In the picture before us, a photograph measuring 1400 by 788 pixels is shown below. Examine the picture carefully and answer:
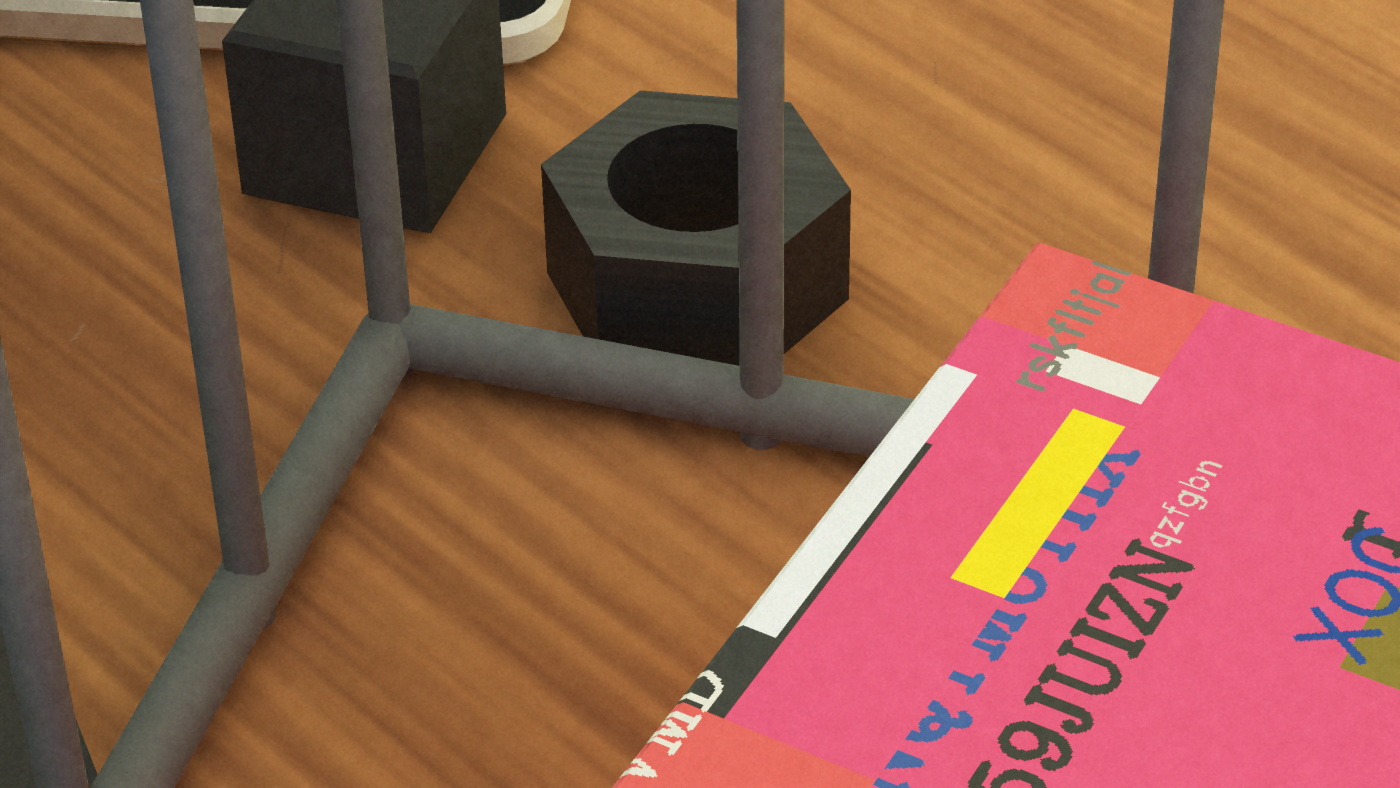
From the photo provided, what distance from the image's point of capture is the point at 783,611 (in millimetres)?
346

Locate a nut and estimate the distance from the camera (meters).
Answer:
(685, 190), 0.503 meters

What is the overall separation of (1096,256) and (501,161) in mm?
92

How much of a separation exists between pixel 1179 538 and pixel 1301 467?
17 millimetres

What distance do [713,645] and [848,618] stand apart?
10.1 centimetres

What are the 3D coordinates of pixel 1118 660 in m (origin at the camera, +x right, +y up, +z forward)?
(0.041, -0.026, 0.340)

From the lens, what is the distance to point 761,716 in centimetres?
33.5

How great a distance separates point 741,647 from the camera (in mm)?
342

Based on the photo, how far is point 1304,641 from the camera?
0.342 metres

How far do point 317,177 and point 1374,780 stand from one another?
22.8 centimetres

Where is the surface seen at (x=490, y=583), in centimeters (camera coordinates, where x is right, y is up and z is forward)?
(-2.8, -2.5, 45.4)

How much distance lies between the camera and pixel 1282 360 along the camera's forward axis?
37.3cm

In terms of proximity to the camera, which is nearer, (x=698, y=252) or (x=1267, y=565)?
(x=1267, y=565)

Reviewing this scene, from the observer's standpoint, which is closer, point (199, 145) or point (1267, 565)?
point (1267, 565)

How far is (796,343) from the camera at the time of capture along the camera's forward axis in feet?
1.605

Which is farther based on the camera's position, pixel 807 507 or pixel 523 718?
pixel 807 507

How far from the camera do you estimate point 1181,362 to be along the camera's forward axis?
0.373 meters

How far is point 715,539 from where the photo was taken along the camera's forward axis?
18.10 inches
